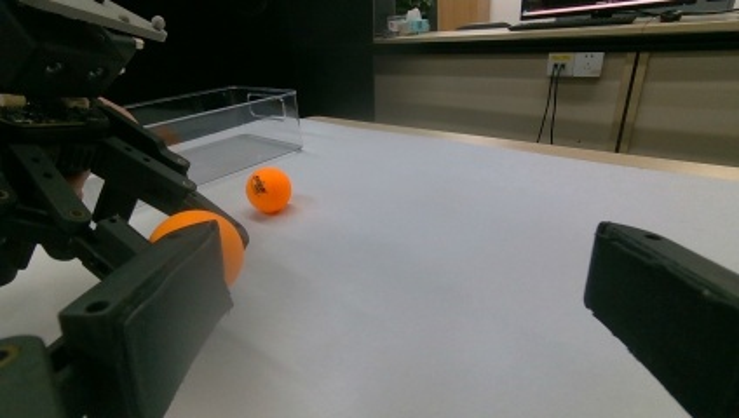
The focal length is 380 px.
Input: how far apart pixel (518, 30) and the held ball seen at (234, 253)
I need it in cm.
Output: 156.6cm
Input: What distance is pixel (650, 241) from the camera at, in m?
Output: 0.072m
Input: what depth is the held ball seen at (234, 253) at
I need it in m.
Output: 0.163m
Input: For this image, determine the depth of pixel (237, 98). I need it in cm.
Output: 53.6cm
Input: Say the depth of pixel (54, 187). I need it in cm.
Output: 14.1cm
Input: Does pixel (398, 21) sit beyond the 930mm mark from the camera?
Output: yes
